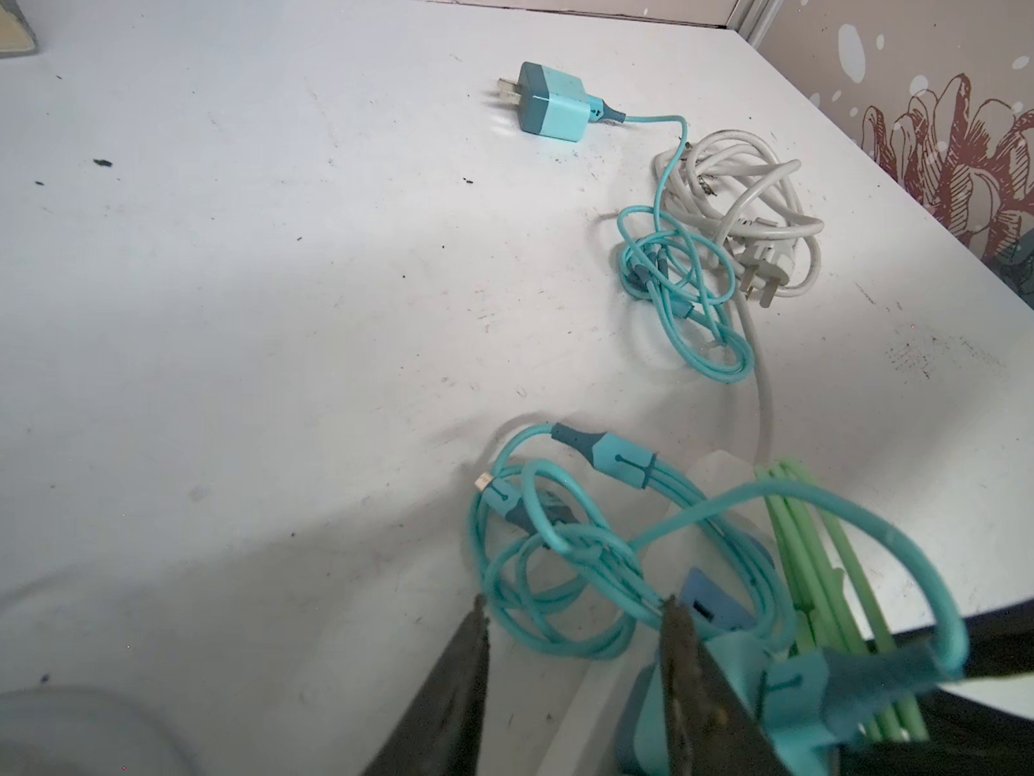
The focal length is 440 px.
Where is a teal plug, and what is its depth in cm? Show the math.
Position in the image: (558, 108)
Edge pixels: (549, 136), (570, 75)
Apparent size = sqrt((570 - 549)^2 + (136 - 75)^2) = 65 px
True size ≈ 4.2 cm
Depth = focal length * true size / apparent size = 440 * 4.2 / 65 = 28.4 cm
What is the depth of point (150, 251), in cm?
17.9
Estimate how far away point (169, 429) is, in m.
0.150
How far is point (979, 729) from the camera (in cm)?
9.4
